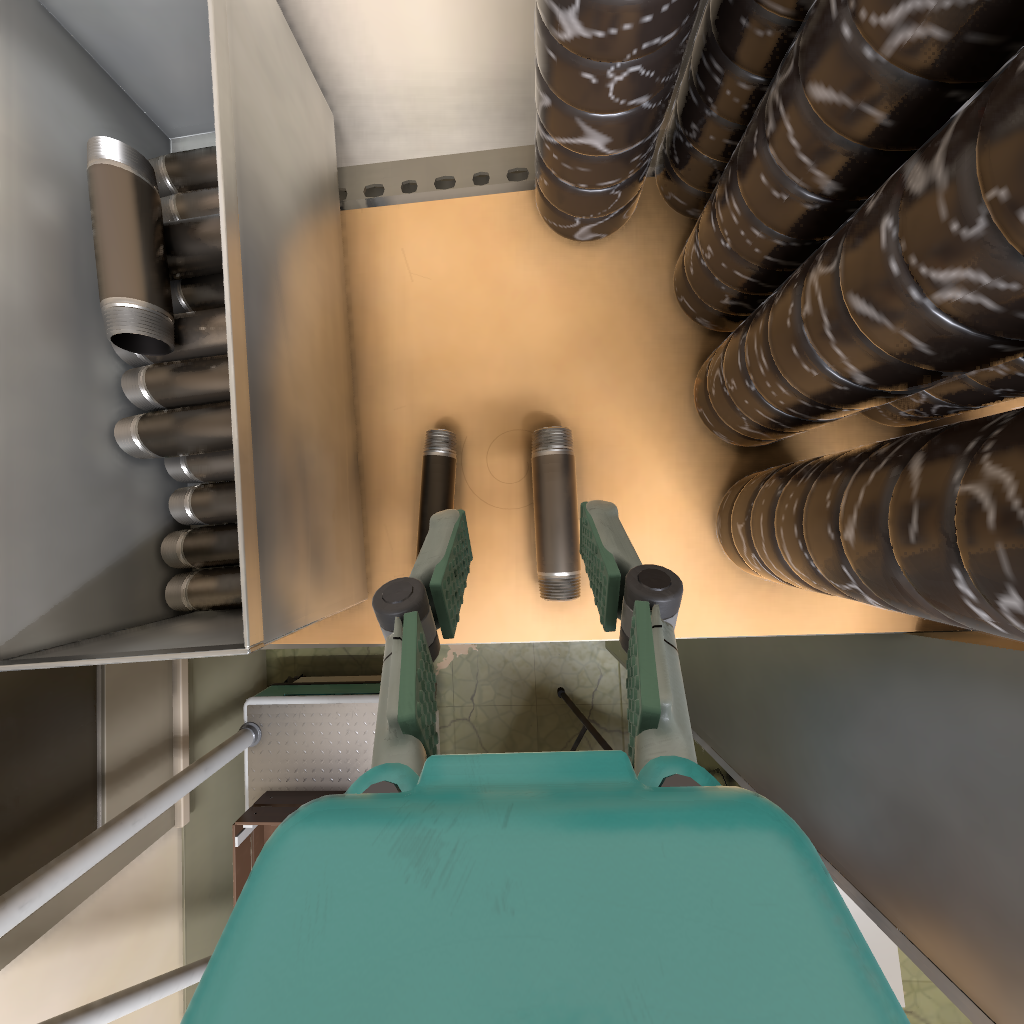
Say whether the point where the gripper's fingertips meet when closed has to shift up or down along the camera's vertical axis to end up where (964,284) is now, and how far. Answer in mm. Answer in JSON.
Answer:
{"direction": "up", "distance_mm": 72}

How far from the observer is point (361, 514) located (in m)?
0.240

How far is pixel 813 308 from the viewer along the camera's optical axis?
0.427 feet

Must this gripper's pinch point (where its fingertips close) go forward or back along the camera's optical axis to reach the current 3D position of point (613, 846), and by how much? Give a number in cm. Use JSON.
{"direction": "back", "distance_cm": 9.4}

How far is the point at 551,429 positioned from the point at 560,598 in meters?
0.098

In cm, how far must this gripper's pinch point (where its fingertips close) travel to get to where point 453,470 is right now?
10.6

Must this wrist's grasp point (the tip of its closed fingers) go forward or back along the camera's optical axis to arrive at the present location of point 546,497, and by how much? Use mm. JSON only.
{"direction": "forward", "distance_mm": 73}

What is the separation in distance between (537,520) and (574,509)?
0.023 meters

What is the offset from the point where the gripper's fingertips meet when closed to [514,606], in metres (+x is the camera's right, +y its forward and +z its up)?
(-0.003, 0.097, -0.047)

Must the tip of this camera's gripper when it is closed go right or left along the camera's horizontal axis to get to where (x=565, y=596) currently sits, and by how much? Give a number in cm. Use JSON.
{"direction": "right", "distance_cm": 2.6}

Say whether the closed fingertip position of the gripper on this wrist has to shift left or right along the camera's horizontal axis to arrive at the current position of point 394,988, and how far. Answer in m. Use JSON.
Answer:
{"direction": "left", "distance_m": 0.016}

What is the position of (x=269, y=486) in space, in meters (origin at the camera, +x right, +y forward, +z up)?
(-0.107, 0.159, 0.011)

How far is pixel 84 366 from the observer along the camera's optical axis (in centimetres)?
19.5

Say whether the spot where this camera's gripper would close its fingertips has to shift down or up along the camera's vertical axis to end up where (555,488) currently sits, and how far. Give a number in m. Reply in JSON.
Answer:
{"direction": "up", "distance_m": 0.028}

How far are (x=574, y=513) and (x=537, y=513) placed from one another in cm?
2.2

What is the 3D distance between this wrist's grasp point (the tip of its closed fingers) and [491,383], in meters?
0.145

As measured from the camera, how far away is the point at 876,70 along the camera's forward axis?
0.342 ft

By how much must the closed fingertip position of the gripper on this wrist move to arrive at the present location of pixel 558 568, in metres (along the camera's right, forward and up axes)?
(0.022, 0.070, -0.018)

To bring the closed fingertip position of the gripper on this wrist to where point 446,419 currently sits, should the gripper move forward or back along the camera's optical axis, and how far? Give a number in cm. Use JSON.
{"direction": "forward", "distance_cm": 10.4}

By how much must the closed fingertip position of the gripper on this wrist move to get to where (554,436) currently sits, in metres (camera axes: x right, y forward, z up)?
(0.020, 0.074, 0.058)
